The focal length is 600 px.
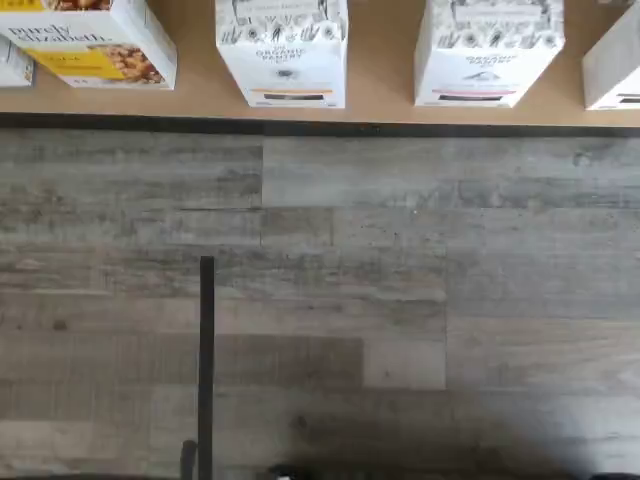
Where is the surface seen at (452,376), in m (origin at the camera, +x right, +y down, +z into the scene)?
(0.160, 0.161, 0.778)

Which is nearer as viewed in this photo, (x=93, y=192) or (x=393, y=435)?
(x=393, y=435)

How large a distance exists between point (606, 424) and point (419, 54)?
1.675 feet

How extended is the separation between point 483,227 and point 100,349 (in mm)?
533

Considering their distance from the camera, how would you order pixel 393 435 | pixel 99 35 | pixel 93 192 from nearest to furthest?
1. pixel 99 35
2. pixel 393 435
3. pixel 93 192

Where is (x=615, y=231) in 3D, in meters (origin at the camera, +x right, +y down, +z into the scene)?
(0.371, -0.025, 0.785)

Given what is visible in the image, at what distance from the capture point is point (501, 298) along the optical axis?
2.572 ft

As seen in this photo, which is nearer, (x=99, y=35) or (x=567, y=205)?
(x=99, y=35)

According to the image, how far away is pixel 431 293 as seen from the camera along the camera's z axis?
0.789 m

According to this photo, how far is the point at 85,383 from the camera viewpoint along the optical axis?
0.804 metres

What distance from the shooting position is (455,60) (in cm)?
58.7

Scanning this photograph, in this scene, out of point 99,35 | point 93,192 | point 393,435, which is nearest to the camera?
point 99,35

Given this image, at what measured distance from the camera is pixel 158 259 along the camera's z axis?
812 mm

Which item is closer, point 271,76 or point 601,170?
point 271,76

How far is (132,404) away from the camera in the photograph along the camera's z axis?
798 mm

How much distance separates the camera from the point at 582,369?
0.771 metres

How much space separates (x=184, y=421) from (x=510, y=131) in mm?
564

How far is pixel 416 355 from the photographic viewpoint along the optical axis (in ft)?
2.567

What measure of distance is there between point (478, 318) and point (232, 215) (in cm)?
35.3

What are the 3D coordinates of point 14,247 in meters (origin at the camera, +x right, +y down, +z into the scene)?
(-0.427, -0.005, 0.825)

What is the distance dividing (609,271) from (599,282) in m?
0.019

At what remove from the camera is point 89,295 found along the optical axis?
2.670ft

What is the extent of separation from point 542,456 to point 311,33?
1.892ft
